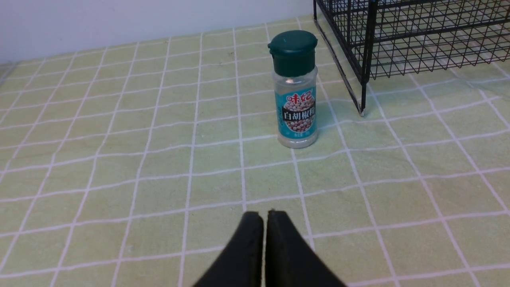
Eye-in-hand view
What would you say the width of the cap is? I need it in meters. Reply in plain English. 0.034 m
